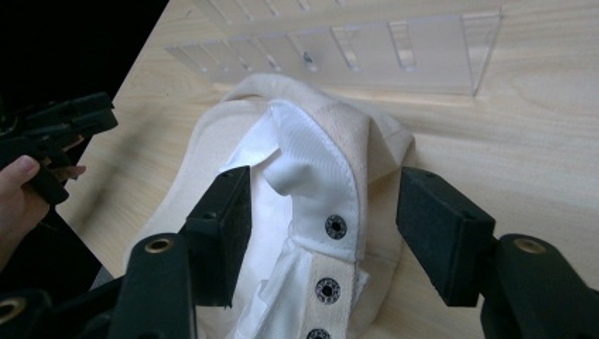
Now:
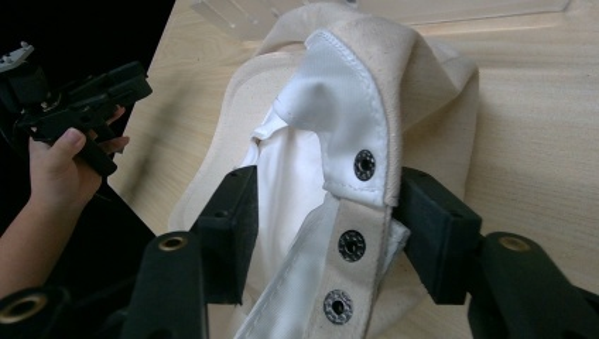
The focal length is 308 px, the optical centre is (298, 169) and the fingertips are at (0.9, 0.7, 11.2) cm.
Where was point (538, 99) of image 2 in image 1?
[456, 163]
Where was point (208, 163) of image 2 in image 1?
[171, 197]
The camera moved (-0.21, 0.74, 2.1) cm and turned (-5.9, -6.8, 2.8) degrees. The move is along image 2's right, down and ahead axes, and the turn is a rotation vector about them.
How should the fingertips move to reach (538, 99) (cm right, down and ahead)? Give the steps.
Same point in image 1: (456, 163)
Lens distortion: small
Without the rotation = (456, 163) rotated by (5.9, 6.8, -2.8) degrees = (506, 120)
Parallax in x = 506 - 538 = -32 px
Pixels from centre = 506 - 298 = 208 px
Depth = (focal length · move right - pixels from centre · move ahead) / parallax = (308 · (-0.21) - 208 · 2.1) / (-32) = (-64.68 - 436.8) / (-32) = -501.48 / (-32) = 15.7 cm
Right of the camera ≈ 12.4 cm
Down from the camera ≈ -3.6 cm
Offset = (right, down, depth) - fingertips = (12.4, -3.6, 15.7) - (0.9, 0.7, 11.2) = (11.5, -4.3, 4.5) cm
Between the fingers? no
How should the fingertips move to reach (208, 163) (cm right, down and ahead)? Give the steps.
Same point in image 1: (171, 197)
Lens distortion: small
Without the rotation = (171, 197) rotated by (5.9, 6.8, -2.8) degrees = (213, 170)
Parallax in y = 170 - 163 = 7 px, too small to triangulate
Estimated depth ≈ 30.4 cm
Right of the camera = (x - centre x) · depth / focal length = (208 - 298) · 30.4 / 308 = -8.9 cm
Down from the camera = (y - centre y) · depth / focal length = (163 - 169) · 30.4 / 308 = -0.6 cm
Offset = (right, down, depth) - fingertips = (-8.9, -0.6, 30.4) - (0.9, 0.7, 11.2) = (-9.8, -1.3, 19.2) cm
Between the fingers? no
